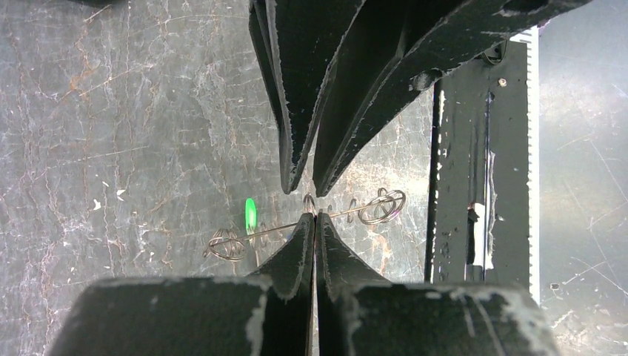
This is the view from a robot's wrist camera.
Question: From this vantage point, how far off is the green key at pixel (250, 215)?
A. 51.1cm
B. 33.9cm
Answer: B. 33.9cm

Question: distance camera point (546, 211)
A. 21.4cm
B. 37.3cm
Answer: B. 37.3cm

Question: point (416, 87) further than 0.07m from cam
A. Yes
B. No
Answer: A. Yes

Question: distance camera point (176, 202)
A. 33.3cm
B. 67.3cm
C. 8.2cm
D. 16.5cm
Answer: A. 33.3cm

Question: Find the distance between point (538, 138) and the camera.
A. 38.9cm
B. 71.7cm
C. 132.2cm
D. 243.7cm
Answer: A. 38.9cm

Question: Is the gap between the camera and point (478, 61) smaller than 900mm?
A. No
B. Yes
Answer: B. Yes

